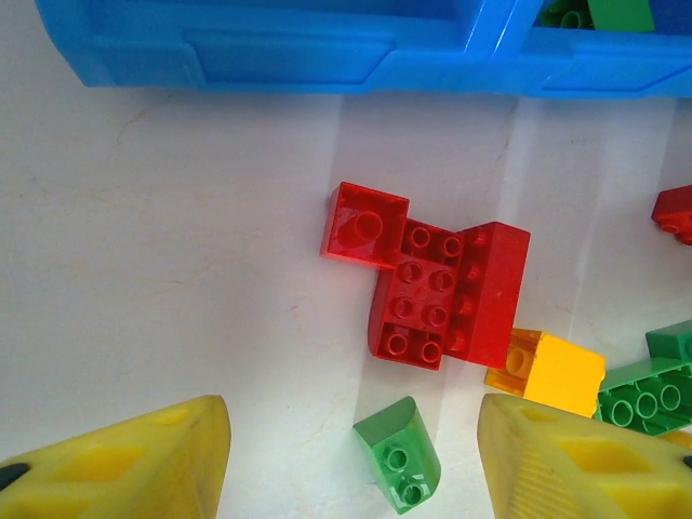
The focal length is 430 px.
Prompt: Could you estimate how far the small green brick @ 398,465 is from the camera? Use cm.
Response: 17.0 centimetres.

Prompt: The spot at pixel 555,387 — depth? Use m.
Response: 0.191 metres.

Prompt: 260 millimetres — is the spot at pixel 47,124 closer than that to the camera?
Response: Yes.

